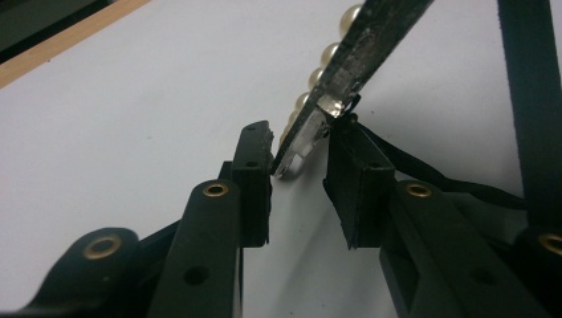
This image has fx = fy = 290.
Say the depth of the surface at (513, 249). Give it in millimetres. It's about 65 mm away.
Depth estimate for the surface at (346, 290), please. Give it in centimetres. Approximately 12.3 cm.
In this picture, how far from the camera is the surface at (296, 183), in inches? Roughly 6.3 in from the viewpoint.
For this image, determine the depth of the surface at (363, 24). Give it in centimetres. About 6.3 cm from the camera.
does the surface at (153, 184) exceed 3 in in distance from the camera yes
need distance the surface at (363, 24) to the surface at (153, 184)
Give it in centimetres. approx 14.7 cm
